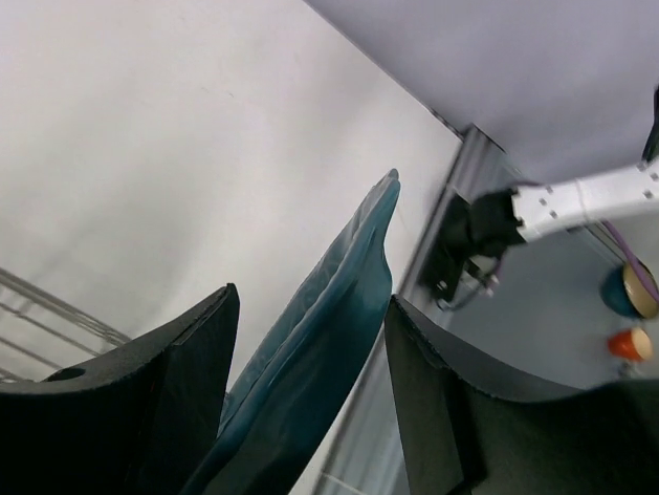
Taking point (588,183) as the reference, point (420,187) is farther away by 204 millimeters.
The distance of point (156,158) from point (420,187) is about 428 millimeters.
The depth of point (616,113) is 697 millimeters.
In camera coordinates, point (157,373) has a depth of 80 millimeters.
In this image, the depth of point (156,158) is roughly 520 millimeters.
